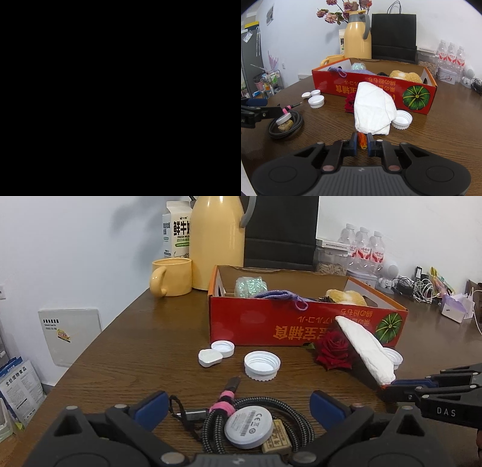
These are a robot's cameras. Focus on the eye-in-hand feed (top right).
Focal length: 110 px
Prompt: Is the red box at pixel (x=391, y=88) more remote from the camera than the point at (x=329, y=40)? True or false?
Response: false

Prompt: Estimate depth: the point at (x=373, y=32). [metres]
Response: I'd estimate 0.523 metres.

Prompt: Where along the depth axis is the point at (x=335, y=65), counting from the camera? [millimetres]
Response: Around 389 millimetres.

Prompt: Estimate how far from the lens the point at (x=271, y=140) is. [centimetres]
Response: About 16.6 centimetres.

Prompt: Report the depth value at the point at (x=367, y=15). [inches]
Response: About 14.2 inches from the camera.

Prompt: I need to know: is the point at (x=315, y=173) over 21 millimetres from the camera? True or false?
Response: true

